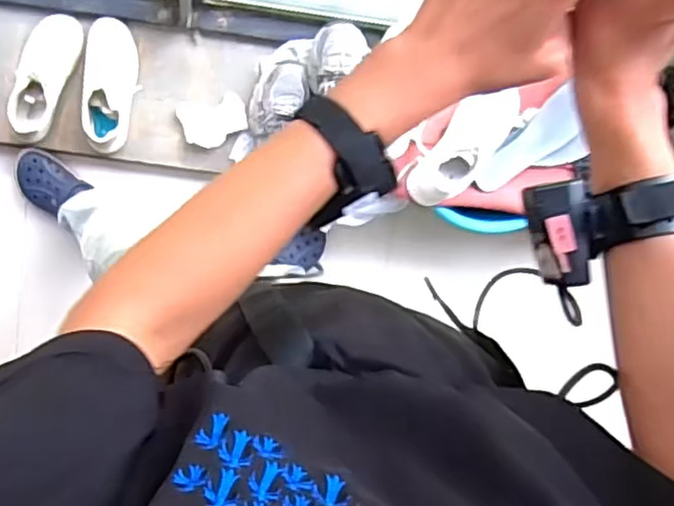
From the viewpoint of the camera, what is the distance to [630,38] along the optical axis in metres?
0.457

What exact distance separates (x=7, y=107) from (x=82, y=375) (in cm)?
109.8

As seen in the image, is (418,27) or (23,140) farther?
(23,140)

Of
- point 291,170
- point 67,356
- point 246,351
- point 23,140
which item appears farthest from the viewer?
point 23,140

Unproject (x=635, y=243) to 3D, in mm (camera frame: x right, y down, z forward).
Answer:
(180, -4, 463)

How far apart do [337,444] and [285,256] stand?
1109mm

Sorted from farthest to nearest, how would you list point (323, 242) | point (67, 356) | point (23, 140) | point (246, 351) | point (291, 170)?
point (323, 242) > point (23, 140) > point (246, 351) > point (291, 170) > point (67, 356)

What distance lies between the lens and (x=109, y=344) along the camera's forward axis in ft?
1.057

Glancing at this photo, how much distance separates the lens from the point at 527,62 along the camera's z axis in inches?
17.67

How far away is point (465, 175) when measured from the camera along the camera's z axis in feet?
4.189

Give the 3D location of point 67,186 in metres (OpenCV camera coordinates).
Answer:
(-0.570, -0.141, 1.303)

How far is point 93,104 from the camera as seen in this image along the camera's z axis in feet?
4.086

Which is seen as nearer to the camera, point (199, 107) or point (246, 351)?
point (246, 351)

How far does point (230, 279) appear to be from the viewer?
0.397 meters

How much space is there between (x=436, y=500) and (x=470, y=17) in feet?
0.942

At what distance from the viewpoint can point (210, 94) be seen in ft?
4.397

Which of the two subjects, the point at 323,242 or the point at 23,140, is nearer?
the point at 23,140

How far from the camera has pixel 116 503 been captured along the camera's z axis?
0.235 metres

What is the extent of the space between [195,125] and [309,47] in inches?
10.76

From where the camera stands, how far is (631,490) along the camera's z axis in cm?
32.4

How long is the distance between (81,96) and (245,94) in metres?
0.329

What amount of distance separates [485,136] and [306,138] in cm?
96.5

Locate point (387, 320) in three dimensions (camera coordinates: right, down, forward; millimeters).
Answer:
(30, 48, 475)
